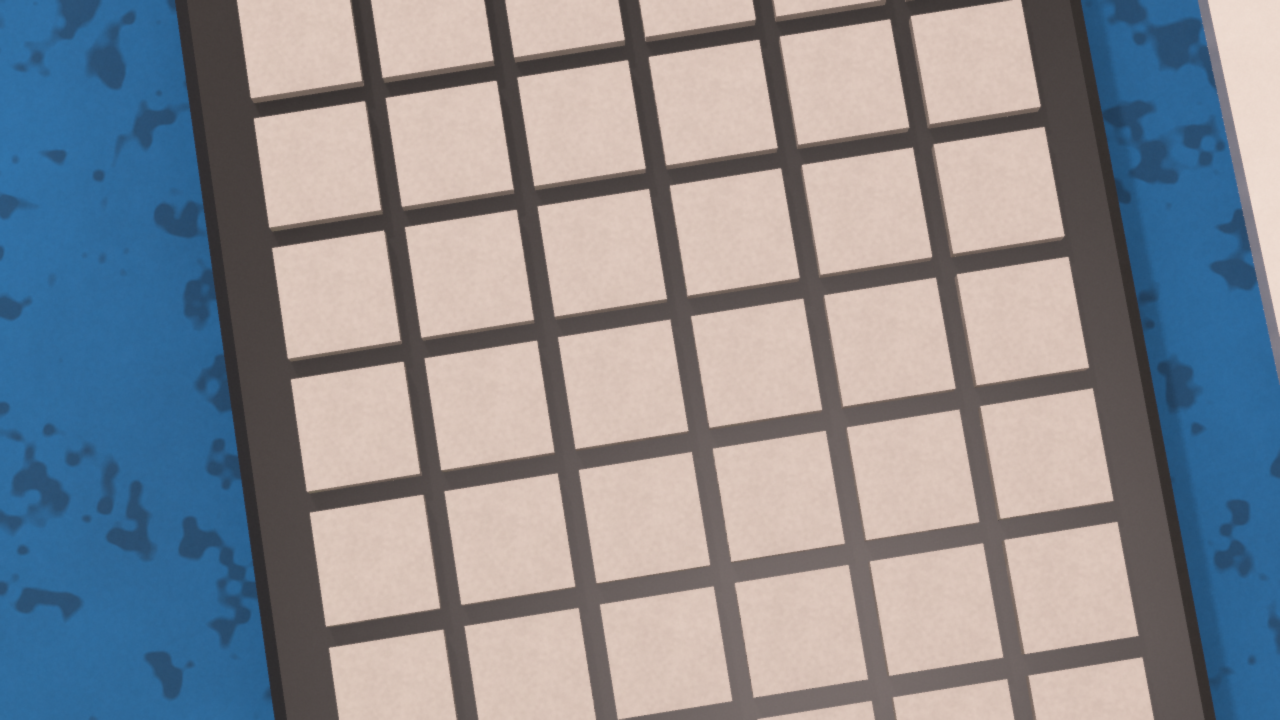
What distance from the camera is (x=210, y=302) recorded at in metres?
0.394

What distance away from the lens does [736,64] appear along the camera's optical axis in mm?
382

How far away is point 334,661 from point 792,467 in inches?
2.72

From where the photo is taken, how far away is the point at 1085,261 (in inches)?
14.98

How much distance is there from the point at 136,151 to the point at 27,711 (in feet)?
0.275

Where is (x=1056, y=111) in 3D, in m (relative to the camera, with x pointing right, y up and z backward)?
(0.060, 0.036, -0.384)

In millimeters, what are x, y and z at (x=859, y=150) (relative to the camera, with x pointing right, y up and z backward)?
(31, 30, -383)

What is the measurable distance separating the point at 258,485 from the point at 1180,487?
133mm

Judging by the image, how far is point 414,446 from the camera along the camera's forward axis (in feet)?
1.227

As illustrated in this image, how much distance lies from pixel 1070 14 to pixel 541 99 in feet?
0.254

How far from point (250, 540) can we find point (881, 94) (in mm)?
110

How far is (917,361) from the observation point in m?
0.376

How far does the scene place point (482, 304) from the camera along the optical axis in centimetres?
37.7

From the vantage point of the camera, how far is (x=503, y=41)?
0.385 m

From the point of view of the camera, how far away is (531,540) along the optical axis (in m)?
0.372

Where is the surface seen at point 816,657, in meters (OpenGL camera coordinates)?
(0.024, -0.041, -0.370)

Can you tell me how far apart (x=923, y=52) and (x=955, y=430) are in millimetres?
54

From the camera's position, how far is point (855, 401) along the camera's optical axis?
375 mm
